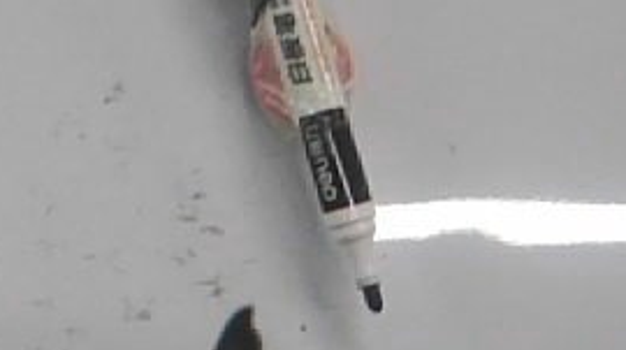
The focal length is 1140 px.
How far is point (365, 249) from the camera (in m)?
0.314
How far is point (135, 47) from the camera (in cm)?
34.1
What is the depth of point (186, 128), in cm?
33.9
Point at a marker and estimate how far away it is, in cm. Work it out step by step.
Pixel: (302, 66)
Edges: (254, 82), (350, 66)
Apparent span = √((350 − 254)² + (82 − 66)²) = 97 px
Real span ≈ 2.8 cm
Distance from the camera = focal length × real span / apparent span = 1140 × 2.8 / 97 = 32.9 cm
